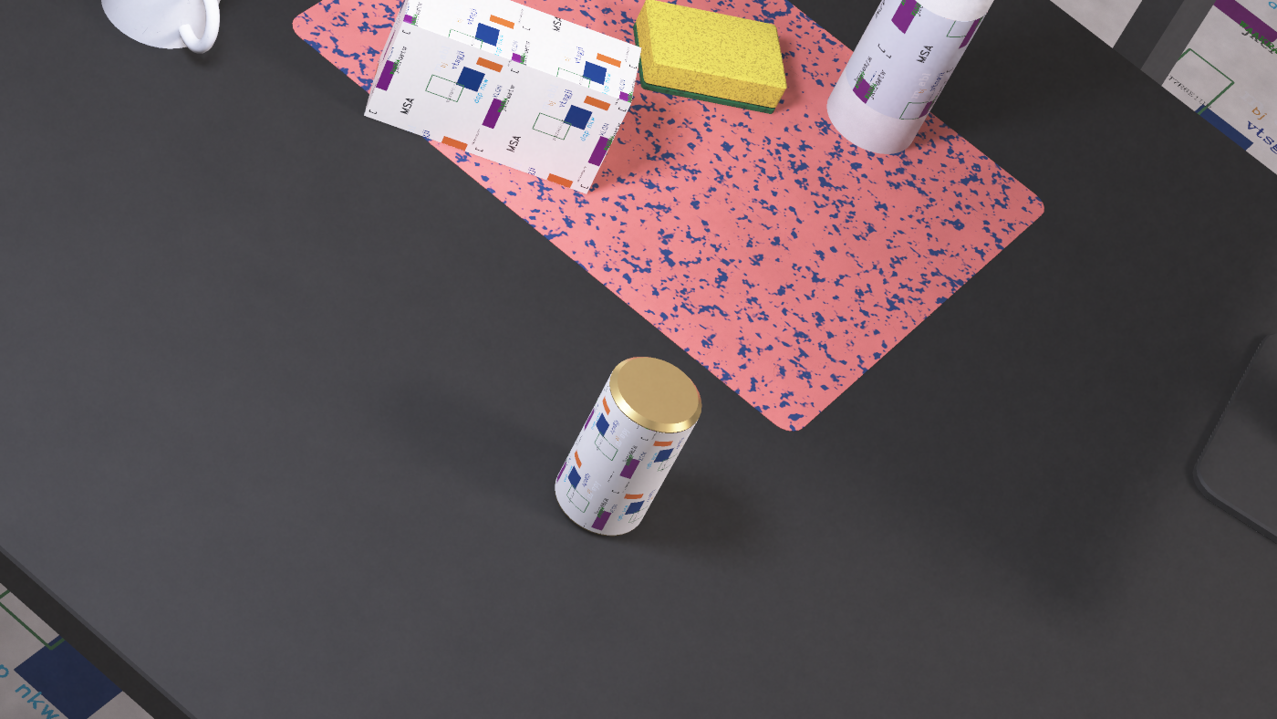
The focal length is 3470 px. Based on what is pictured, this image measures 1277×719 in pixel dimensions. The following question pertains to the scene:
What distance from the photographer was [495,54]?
253.4 cm

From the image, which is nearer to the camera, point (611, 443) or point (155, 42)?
point (611, 443)

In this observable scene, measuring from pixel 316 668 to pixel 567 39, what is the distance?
57.1cm

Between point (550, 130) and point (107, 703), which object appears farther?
point (107, 703)

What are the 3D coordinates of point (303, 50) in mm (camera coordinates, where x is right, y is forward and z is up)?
(-252, 2615, 232)

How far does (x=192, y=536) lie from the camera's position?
7.453ft

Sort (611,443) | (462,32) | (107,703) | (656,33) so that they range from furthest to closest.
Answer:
(107,703)
(656,33)
(462,32)
(611,443)

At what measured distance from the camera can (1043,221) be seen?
278.8cm

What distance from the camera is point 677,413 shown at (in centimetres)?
232.6

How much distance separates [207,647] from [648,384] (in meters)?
0.348

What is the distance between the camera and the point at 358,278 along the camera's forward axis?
247.9 cm

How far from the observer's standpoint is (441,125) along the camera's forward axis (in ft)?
8.491

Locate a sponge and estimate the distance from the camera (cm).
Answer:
(710, 57), 272.6 cm

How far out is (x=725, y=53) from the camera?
107.69 inches

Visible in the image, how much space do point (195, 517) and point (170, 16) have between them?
1.448ft

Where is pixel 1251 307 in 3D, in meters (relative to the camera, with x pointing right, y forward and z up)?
(0.495, 2.808, 0.042)

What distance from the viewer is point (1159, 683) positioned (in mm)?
2493

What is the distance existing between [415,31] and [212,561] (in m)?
0.468

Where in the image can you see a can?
(628, 445)
